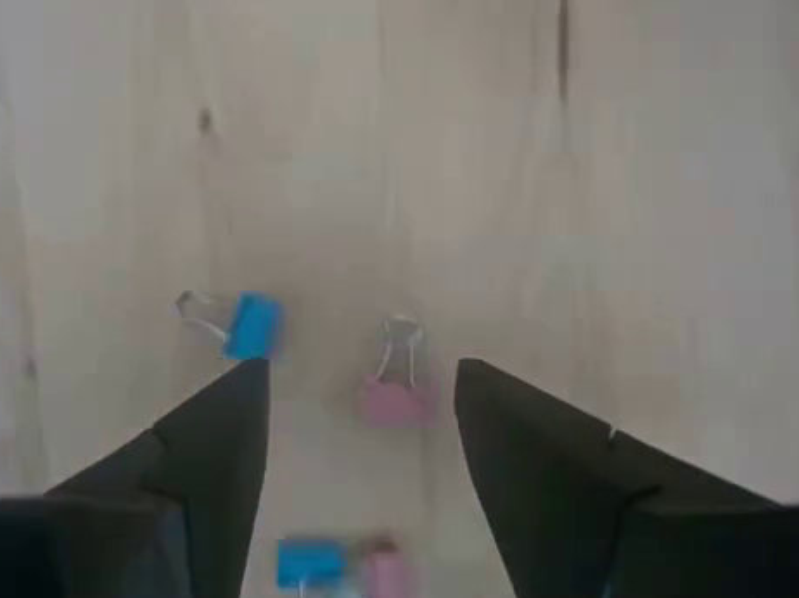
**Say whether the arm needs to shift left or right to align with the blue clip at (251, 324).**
left

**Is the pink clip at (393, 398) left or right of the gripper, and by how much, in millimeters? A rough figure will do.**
right 7mm

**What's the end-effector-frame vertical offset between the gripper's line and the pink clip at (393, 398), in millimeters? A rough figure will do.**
down 13mm

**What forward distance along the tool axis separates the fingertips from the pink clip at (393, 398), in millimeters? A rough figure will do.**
~20mm

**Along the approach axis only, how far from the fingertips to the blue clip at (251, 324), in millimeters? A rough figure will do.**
~27mm

